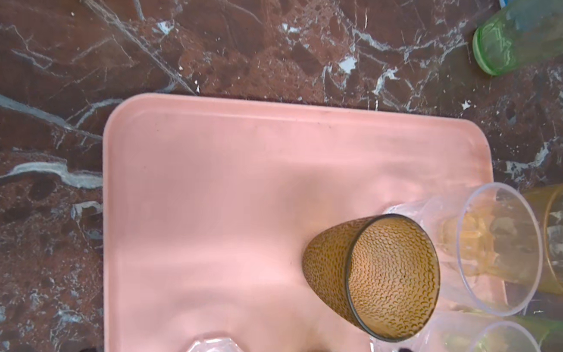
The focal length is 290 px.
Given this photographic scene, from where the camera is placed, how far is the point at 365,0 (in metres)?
0.327

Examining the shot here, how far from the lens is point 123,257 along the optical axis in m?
0.193

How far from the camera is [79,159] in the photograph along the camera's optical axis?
196 millimetres

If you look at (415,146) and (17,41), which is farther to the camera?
(415,146)

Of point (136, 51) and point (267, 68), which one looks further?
point (267, 68)

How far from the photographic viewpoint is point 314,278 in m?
0.215

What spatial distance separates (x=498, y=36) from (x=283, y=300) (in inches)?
13.83

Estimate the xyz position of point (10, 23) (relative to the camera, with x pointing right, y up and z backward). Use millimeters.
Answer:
(-191, 100, -192)

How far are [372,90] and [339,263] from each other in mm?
194

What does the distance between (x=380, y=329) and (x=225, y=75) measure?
21.6 cm

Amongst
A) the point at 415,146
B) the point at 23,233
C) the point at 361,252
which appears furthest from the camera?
the point at 415,146

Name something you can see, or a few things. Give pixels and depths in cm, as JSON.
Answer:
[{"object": "tray", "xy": [240, 195], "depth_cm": 23.7}]

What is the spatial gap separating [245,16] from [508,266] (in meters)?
0.291

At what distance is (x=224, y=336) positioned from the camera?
0.704ft

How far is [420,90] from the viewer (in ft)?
1.119

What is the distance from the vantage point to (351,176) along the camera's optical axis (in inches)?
11.19

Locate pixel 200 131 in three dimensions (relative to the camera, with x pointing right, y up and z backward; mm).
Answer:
(-66, 33, -232)

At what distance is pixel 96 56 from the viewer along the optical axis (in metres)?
0.212
